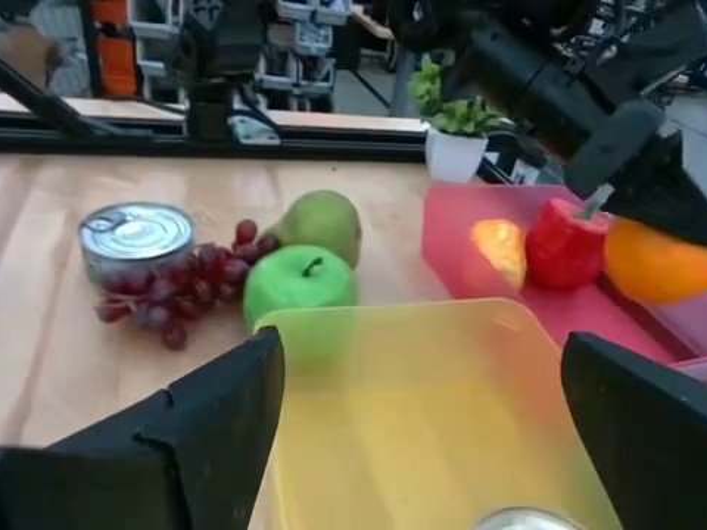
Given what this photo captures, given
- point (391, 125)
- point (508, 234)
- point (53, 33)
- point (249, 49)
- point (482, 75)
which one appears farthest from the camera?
point (53, 33)

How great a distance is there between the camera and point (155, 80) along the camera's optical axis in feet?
7.046

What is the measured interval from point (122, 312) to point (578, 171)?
29.9cm

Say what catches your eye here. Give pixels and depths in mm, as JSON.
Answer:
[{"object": "orange", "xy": [667, 252], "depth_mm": 280}, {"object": "red pepper", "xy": [566, 242], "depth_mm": 428}]

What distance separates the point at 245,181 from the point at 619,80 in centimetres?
39.5

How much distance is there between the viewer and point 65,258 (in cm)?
40.0

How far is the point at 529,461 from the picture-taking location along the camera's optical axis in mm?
301

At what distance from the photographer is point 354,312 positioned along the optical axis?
30.6 cm

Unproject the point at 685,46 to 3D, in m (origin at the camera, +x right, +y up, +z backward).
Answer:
(0.199, 0.131, -0.274)

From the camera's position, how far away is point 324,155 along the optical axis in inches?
25.05

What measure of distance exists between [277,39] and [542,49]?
78.99 inches

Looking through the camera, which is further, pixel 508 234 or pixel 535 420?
pixel 508 234

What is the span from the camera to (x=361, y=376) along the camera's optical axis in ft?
1.078

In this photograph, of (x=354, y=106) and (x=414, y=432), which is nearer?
(x=414, y=432)

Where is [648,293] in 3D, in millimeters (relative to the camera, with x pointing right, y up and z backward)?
(191, -19, -297)

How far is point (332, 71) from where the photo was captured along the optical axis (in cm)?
217.6

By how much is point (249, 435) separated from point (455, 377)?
0.943ft

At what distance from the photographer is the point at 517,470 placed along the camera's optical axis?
0.295 m
